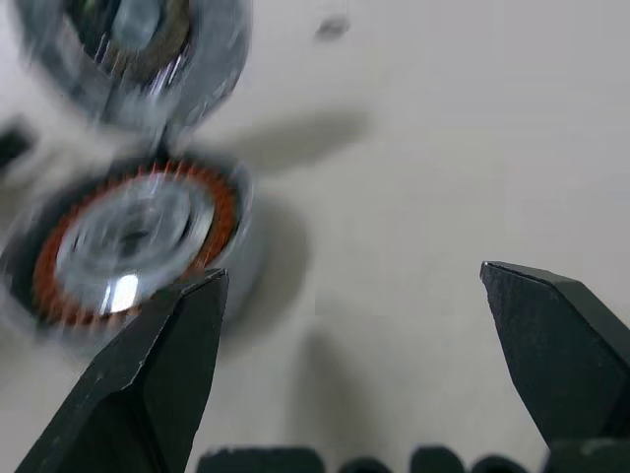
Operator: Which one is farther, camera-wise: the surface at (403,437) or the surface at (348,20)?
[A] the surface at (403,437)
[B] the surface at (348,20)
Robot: B
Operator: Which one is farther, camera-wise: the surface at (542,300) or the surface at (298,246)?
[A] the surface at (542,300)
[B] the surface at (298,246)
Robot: B
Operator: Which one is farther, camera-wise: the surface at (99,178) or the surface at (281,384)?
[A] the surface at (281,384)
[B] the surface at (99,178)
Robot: B
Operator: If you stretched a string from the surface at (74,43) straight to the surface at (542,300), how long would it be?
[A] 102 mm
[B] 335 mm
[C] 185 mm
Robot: C
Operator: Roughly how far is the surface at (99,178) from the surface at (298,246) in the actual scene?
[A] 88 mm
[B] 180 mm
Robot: A
